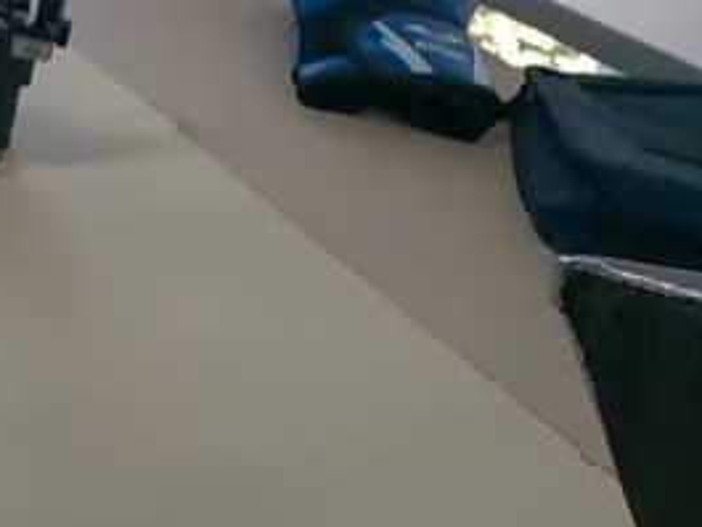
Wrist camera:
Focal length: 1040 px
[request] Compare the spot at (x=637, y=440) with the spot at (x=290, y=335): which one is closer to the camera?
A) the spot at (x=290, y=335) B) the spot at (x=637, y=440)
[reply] B
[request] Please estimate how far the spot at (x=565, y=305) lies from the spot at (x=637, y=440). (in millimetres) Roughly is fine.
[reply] 16 millimetres
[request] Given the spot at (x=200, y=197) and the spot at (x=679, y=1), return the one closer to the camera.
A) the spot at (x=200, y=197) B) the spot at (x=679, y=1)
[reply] A
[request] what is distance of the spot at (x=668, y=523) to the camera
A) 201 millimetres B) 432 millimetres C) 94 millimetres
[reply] C
